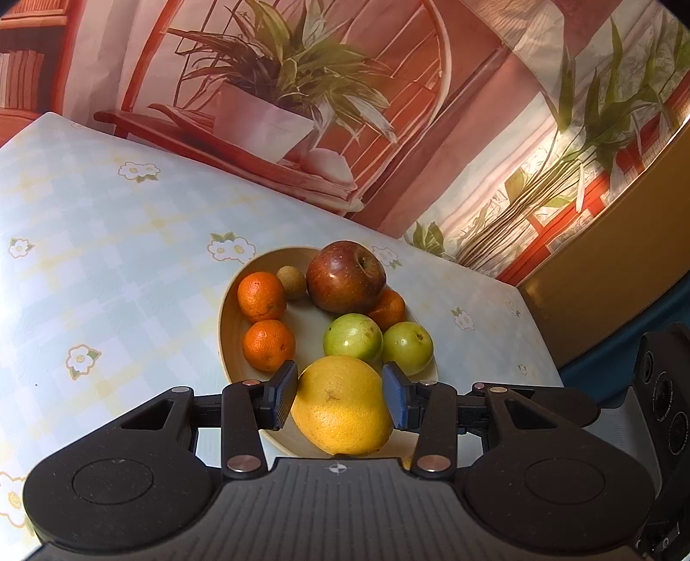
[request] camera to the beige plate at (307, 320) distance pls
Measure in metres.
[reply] 0.267 m.
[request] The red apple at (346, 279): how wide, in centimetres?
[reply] 6.2 cm.
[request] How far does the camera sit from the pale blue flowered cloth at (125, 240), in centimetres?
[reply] 21.9 cm.
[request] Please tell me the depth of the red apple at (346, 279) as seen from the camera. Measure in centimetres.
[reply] 25.0 cm.
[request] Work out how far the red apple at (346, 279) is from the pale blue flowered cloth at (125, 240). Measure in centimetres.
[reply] 18.4 cm.
